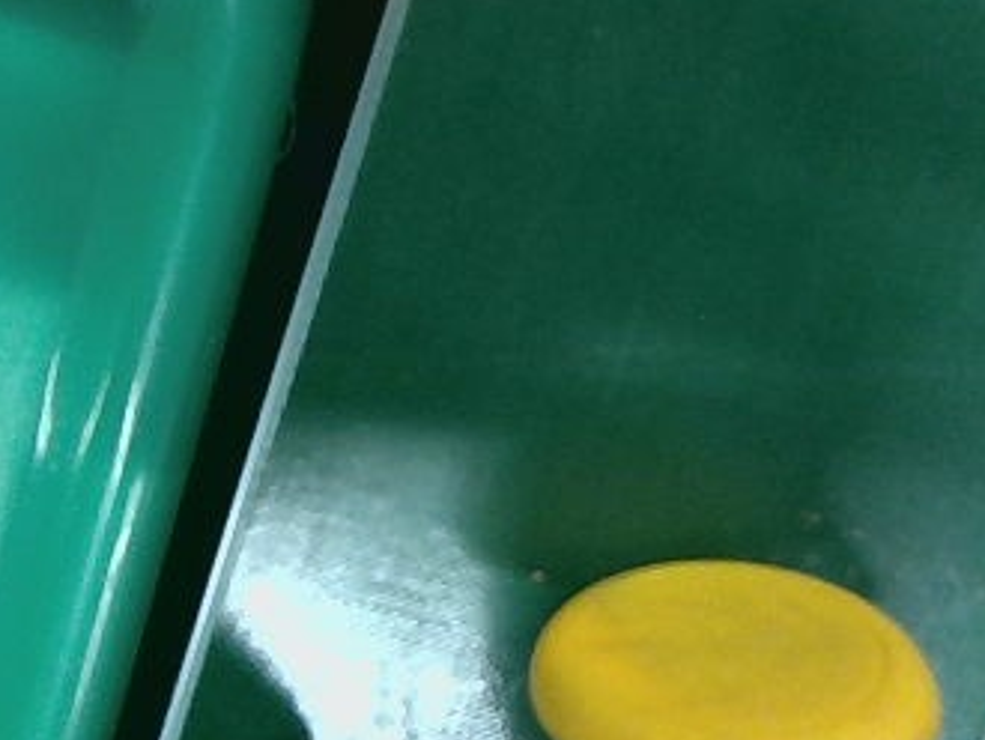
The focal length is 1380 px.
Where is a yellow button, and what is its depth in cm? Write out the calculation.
Position in the image: (735, 693)
Opposite edges: (532, 696), (938, 696)
Size in pixels = 938 - 532 = 406 px
Real size: about 4.0 cm
Distance from the camera = focal length * real size / size in pixels = 1380 * 4.0 / 406 = 13.6 cm
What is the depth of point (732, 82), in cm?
14.0
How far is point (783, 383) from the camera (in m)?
0.148
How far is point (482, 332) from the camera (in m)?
0.141
